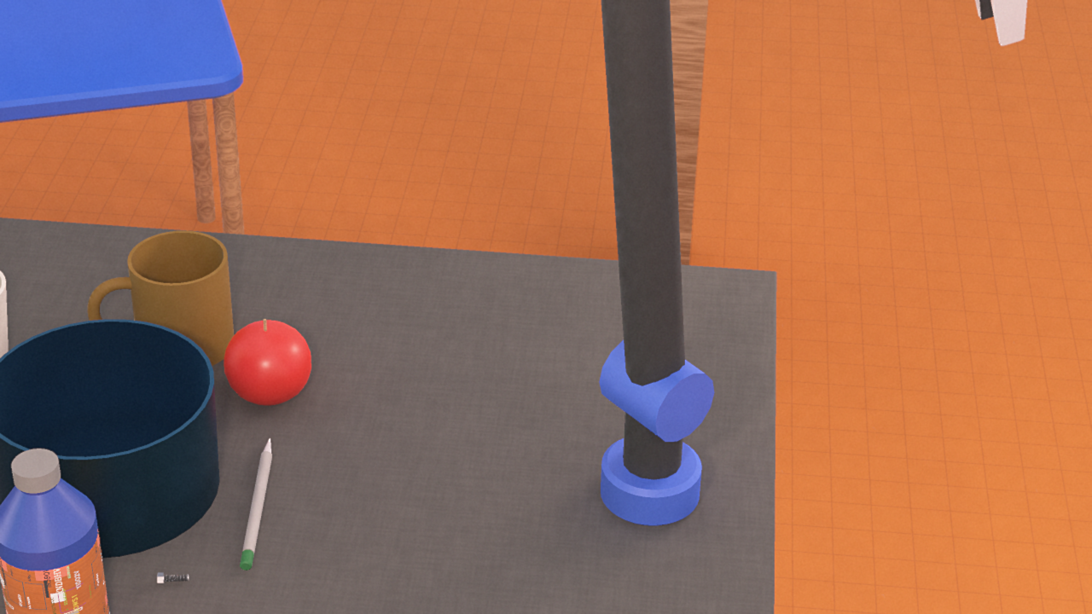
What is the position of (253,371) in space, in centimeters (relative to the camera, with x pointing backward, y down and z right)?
(-162.6, 5.0, -22.9)

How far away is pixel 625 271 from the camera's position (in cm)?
143.7

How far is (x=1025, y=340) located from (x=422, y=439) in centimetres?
157.8

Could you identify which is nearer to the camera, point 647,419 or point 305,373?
point 647,419

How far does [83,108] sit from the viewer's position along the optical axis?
8.579 feet

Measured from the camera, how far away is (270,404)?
1652 mm

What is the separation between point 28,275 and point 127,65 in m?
0.907

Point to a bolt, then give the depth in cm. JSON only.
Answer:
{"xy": [170, 578], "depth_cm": 149.1}

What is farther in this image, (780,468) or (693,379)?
(780,468)

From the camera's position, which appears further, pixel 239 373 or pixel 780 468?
pixel 780 468

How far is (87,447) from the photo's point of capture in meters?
1.612

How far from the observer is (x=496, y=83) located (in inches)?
141.48

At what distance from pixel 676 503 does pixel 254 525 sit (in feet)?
1.024

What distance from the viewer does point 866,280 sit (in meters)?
3.118

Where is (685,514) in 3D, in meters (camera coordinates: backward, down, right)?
(-1.558, 0.156, 0.105)

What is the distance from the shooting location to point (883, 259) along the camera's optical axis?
316.6 centimetres

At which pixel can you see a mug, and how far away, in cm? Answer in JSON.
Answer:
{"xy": [178, 302], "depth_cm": 166.0}

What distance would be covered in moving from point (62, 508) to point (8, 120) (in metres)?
1.337

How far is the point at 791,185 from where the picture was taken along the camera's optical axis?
3.337m
